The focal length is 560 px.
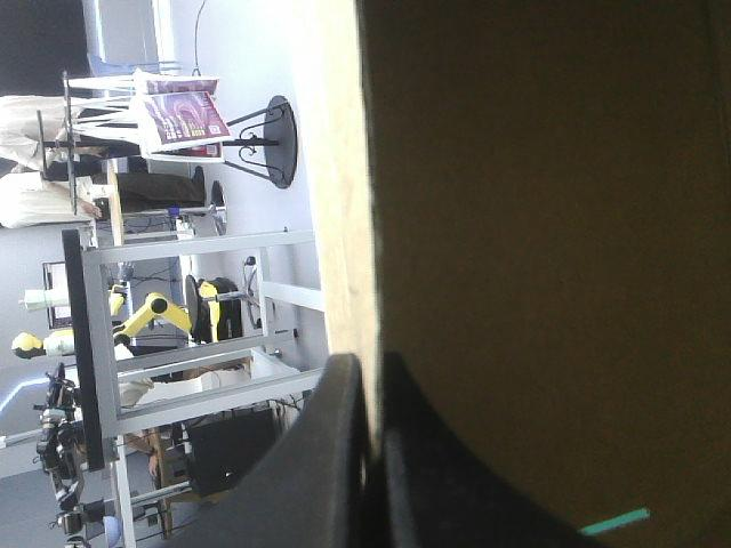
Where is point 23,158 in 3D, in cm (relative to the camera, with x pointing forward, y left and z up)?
(251.7, 148.7, 38.9)

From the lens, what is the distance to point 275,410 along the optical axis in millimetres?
2473

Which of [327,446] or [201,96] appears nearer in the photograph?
[327,446]

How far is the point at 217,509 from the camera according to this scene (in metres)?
0.067

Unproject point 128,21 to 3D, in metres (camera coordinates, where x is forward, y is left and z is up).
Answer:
(3.476, 1.415, 1.374)

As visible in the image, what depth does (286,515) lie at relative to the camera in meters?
0.065

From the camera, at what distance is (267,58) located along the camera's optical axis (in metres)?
2.251

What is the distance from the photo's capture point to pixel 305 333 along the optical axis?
2377mm

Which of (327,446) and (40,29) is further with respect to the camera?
(40,29)

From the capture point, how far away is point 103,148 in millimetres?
2392

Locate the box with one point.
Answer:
(548, 228)

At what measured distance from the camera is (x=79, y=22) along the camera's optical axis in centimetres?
338.3

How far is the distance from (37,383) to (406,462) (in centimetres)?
415.1

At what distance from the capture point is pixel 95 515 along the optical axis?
2162 millimetres

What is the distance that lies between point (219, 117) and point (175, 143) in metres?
0.213

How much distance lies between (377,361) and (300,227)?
208.0cm

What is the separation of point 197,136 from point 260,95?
0.478m

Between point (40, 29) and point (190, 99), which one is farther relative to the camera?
point (40, 29)
